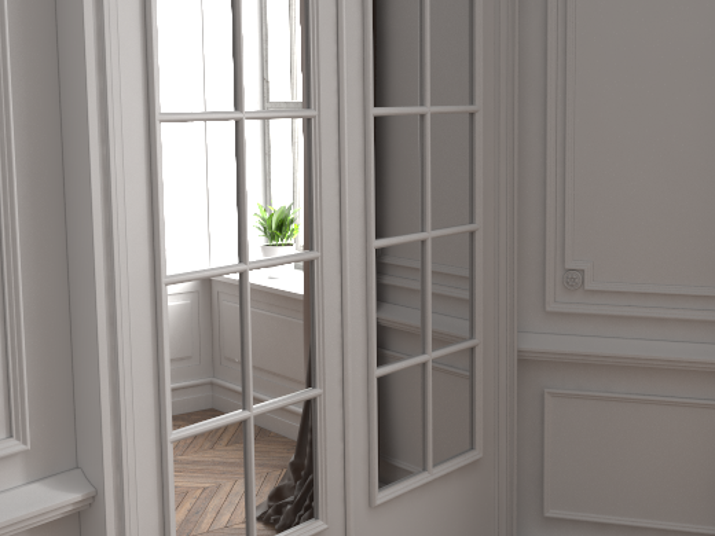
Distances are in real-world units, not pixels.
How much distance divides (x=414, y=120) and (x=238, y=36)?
0.69m

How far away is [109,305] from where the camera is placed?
241 centimetres

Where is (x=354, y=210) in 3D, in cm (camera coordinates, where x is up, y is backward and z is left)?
(14, -300, 1)

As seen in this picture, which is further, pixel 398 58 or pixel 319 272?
pixel 398 58

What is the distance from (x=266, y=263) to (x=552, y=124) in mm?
1210

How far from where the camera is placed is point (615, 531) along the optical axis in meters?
3.69

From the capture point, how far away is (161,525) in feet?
8.48

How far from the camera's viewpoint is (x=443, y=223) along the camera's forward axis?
3.32m

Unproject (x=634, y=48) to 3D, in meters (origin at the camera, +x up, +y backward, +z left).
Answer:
(0.64, -3.47, -0.80)

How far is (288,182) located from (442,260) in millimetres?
673

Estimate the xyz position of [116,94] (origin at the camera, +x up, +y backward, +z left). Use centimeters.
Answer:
(34, -238, 46)

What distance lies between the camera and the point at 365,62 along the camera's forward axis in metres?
2.98

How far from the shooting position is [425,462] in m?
3.34

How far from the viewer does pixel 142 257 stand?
97.8 inches

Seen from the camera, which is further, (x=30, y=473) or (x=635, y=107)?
(x=635, y=107)

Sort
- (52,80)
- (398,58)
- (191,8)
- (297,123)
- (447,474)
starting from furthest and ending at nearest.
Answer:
(447,474), (398,58), (297,123), (191,8), (52,80)

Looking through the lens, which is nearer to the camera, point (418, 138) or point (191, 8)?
point (191, 8)

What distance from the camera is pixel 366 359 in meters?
3.09

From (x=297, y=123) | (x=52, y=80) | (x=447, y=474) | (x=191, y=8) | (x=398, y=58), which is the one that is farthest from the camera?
(x=447, y=474)

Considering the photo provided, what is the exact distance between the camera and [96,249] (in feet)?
7.74

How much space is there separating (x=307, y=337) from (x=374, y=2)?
0.84 metres

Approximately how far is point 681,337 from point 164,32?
72.1 inches

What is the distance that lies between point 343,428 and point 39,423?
2.87 feet
